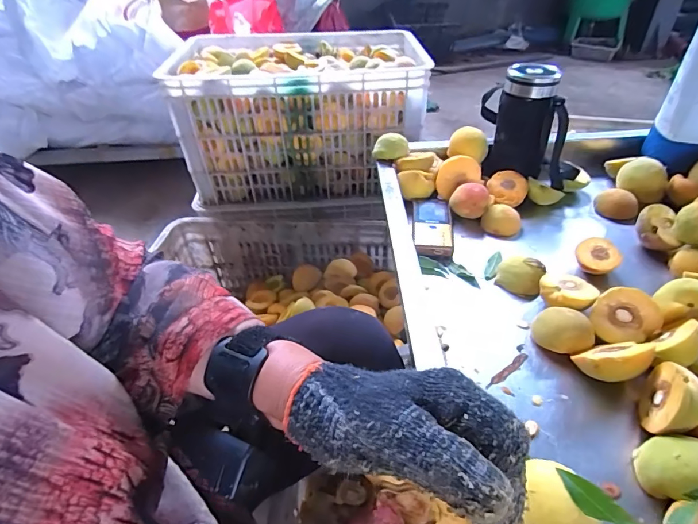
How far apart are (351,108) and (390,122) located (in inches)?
3.26

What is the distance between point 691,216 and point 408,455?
1.778 ft

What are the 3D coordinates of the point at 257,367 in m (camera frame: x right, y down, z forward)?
(-0.052, 0.062, 0.240)

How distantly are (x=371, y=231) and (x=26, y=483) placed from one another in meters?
0.737

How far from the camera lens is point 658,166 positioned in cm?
62.1

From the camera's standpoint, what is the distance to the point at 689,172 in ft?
2.009

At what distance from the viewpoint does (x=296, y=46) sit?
1.003 metres

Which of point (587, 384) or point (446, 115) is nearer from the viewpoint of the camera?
point (587, 384)

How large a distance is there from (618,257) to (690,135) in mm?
272

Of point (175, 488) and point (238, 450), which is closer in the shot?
point (238, 450)

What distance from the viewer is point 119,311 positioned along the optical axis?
0.265 m

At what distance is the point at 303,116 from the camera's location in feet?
2.698

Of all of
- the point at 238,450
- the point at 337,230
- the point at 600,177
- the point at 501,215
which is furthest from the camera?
the point at 337,230

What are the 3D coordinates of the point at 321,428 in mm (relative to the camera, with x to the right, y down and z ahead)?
(-13, 84, 202)

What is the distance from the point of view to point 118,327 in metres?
0.266

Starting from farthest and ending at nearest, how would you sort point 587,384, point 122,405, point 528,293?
point 528,293 > point 587,384 > point 122,405

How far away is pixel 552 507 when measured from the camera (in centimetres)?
27.0

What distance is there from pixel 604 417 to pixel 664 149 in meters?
0.500

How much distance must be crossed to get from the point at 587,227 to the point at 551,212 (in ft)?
0.196

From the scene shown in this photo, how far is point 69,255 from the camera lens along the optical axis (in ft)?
0.771

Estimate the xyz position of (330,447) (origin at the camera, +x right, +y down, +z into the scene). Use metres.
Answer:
(-0.008, 0.090, 0.196)

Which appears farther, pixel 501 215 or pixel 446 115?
pixel 446 115

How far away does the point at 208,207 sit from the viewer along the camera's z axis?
0.921 m
